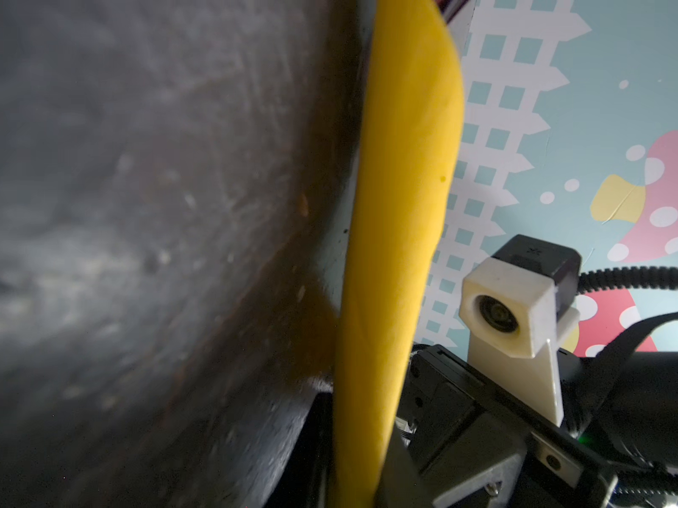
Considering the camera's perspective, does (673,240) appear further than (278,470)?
Yes

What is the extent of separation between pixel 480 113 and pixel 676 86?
0.241 meters

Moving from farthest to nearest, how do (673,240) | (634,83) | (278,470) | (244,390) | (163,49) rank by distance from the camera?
(673,240) → (634,83) → (278,470) → (244,390) → (163,49)

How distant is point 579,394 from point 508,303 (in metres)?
0.129

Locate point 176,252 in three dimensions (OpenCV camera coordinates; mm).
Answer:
(-21, 0, 37)

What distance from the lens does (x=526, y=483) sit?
5.65 inches

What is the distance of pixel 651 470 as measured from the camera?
15.7 cm

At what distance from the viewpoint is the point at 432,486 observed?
0.122m

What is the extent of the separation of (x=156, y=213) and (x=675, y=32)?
0.610 metres

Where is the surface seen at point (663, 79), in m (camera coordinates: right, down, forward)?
(0.442, -0.222, 0.365)

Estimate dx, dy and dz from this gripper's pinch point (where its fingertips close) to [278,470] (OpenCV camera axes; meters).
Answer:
(-0.024, 0.025, 0.011)

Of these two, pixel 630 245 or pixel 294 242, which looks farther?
pixel 630 245

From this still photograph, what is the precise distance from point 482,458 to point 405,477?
0.091 m

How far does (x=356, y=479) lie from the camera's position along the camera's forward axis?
0.206ft

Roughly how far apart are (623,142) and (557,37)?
178 millimetres

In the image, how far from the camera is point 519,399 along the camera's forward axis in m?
0.156

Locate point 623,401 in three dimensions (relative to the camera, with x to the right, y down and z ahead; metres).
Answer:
(0.166, 0.081, 0.162)

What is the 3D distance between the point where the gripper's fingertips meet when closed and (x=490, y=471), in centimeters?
8.1

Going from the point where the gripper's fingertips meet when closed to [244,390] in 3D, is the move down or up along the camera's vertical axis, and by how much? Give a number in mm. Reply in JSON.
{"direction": "up", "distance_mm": 20}

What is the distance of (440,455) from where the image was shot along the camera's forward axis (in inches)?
5.23

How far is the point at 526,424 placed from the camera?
145mm

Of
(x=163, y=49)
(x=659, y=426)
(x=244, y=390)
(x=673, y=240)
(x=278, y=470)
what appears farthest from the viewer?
(x=673, y=240)

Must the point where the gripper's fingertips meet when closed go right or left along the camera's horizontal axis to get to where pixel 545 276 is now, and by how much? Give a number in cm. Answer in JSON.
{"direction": "right", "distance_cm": 8.2}

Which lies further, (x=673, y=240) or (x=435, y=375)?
(x=673, y=240)

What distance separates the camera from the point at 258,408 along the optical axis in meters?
0.075

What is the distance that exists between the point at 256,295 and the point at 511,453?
13.9 centimetres

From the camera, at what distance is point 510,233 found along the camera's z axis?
20.78 inches
